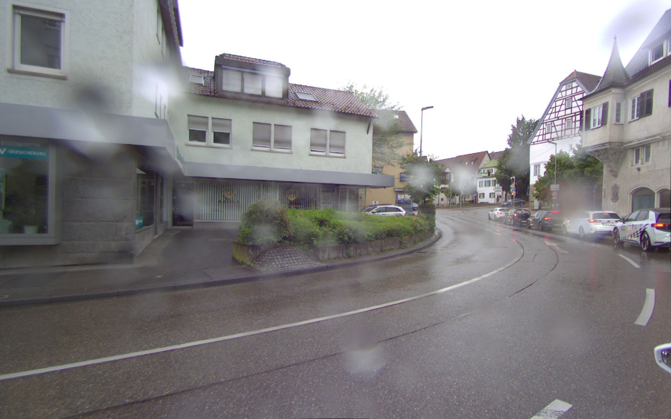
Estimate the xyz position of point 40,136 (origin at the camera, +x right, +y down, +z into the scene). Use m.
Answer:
(-6.76, -1.66, 7.83)

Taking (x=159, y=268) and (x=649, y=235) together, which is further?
(x=649, y=235)

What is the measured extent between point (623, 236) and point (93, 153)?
61.5 ft

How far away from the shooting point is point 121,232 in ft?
28.7

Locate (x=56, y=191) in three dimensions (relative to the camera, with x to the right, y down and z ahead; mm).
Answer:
(-6711, -464, 8207)

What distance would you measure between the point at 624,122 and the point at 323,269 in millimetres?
24011

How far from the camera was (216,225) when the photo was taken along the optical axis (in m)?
18.1

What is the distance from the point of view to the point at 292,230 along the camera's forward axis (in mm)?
10312

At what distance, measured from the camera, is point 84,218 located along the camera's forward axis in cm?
849

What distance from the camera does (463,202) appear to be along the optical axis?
70.1 metres

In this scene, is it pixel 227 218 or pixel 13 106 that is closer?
pixel 13 106

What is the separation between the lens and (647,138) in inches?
817

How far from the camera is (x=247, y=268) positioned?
9.20 meters

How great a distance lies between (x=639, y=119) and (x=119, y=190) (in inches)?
1083

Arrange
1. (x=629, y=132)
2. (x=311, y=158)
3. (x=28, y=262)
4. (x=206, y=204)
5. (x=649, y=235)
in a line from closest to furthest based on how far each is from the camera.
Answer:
(x=28, y=262)
(x=649, y=235)
(x=206, y=204)
(x=311, y=158)
(x=629, y=132)

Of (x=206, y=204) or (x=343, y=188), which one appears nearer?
(x=206, y=204)

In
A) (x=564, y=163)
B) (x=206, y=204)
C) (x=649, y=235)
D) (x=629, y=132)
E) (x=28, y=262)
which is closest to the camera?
(x=28, y=262)

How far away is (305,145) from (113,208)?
1224 cm

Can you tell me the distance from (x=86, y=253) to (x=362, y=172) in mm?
14260

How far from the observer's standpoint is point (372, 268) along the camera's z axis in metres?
12.4

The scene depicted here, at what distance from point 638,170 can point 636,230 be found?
37.7 feet

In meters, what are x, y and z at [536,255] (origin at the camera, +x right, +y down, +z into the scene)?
(6.60, 1.38, 11.41)

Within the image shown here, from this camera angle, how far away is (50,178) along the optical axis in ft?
26.1
